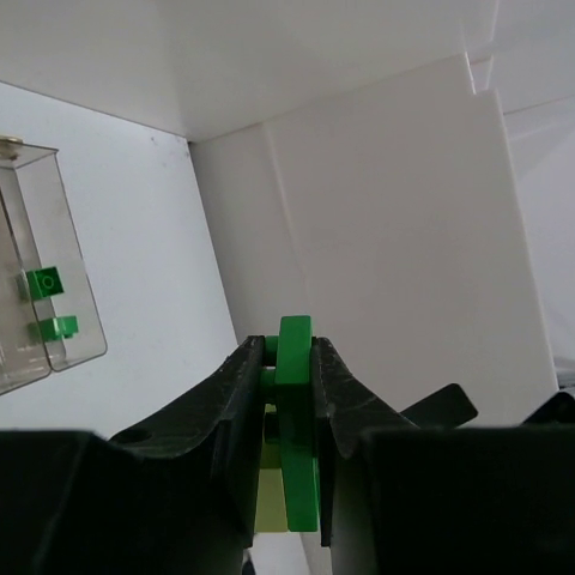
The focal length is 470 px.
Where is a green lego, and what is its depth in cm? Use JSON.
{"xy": [43, 282], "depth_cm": 49.6}
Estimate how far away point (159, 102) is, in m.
0.679
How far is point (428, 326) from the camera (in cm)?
84.5
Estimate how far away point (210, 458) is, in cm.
6.5
